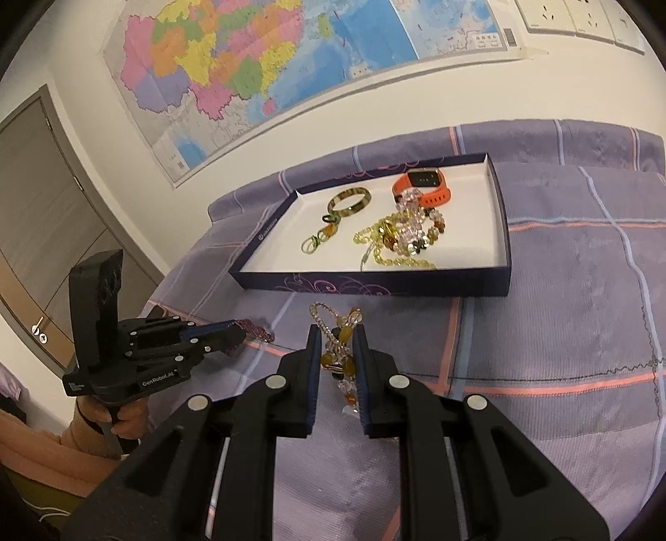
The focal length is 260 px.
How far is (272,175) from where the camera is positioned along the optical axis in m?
0.517

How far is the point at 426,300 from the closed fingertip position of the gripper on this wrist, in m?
0.093

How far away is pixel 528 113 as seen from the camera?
23.9 cm

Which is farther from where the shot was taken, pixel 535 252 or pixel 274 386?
pixel 535 252

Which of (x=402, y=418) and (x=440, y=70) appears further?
(x=440, y=70)

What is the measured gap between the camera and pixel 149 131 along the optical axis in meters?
0.552

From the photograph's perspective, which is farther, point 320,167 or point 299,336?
point 320,167

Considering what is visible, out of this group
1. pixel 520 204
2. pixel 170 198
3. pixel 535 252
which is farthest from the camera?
pixel 170 198

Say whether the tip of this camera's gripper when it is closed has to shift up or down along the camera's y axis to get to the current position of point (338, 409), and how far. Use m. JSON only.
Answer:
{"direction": "down", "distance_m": 0.060}

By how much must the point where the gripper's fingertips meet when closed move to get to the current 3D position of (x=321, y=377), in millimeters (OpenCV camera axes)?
(-11, 46, 52)

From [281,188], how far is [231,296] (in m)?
0.281

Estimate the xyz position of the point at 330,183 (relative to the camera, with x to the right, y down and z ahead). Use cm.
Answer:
(-0.7, -12.9, 37.5)

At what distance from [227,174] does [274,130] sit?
0.210 m

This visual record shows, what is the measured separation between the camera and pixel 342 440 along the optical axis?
138mm

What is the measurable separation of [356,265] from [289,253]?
0.110m

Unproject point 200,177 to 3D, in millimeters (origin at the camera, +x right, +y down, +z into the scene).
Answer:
(-388, -262, 627)

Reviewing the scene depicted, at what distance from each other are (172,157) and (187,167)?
75mm

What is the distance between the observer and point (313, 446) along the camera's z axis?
141 mm

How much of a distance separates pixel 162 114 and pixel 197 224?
1.420ft

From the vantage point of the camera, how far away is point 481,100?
26.5 cm

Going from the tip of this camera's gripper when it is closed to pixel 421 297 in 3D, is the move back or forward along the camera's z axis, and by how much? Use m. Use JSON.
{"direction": "forward", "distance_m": 0.064}

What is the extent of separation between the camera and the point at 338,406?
158mm

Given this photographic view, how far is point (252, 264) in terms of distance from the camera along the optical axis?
0.330 metres

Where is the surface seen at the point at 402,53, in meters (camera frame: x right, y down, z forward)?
(0.096, -0.306, 0.259)

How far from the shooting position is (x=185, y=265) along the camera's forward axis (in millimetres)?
484

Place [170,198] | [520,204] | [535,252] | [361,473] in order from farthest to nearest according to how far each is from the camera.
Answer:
[170,198] > [520,204] > [535,252] > [361,473]

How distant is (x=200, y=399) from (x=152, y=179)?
1010 mm
